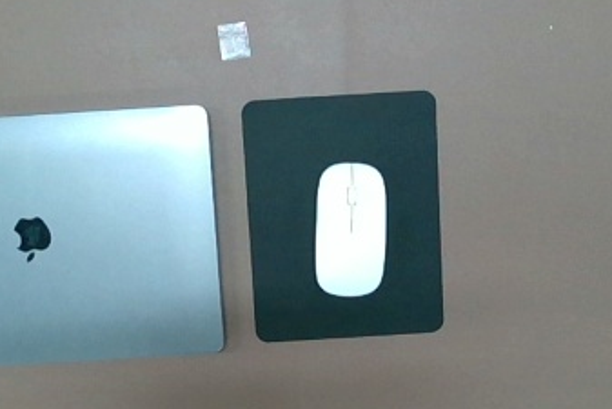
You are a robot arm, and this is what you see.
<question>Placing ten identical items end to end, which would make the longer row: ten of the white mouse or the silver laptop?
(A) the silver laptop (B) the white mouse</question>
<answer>(A) the silver laptop</answer>
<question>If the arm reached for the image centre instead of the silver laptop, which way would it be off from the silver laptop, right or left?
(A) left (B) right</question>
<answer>(B) right</answer>
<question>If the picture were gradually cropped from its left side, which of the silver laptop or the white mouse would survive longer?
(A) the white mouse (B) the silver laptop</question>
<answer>(A) the white mouse</answer>
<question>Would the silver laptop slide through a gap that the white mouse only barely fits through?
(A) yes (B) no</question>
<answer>(B) no</answer>
